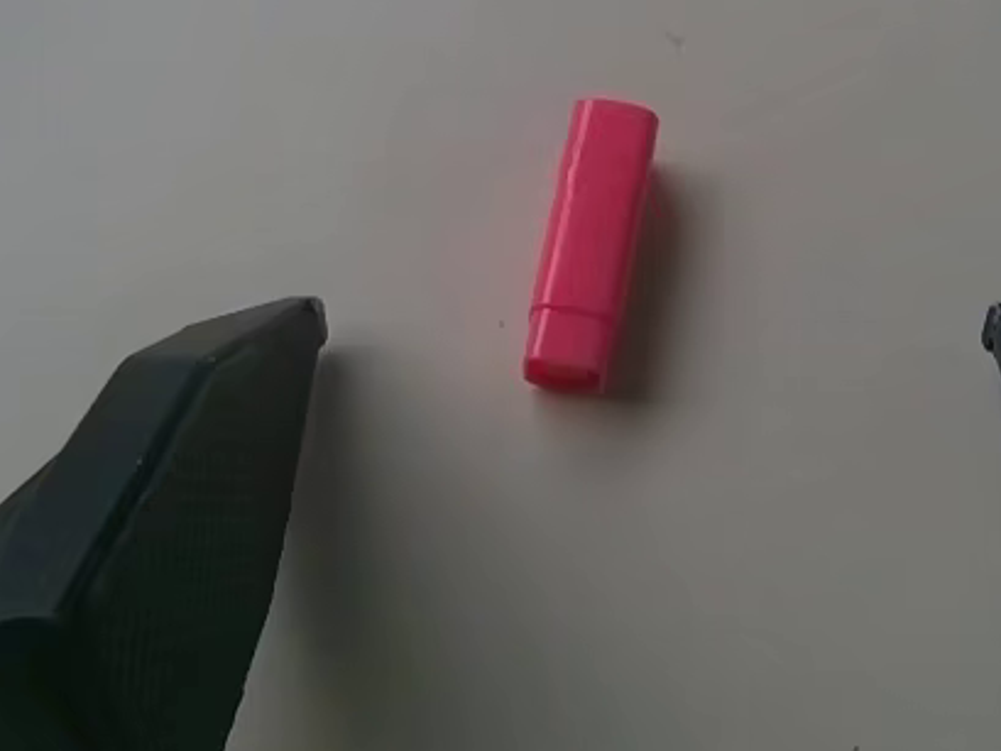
- Compute the real length of the cap. Reply in plain English.
- 3.2 cm or so.
